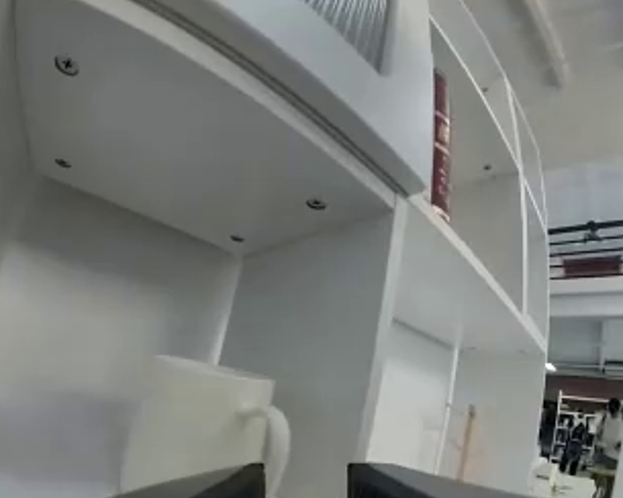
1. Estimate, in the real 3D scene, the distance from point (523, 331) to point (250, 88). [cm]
Roughly 57 centimetres.
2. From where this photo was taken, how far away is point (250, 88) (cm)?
15 centimetres or so.
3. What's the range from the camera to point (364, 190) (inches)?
8 inches or so.
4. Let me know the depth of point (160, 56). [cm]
Somewhere near 13 centimetres.
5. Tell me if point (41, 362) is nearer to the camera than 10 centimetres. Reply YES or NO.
NO
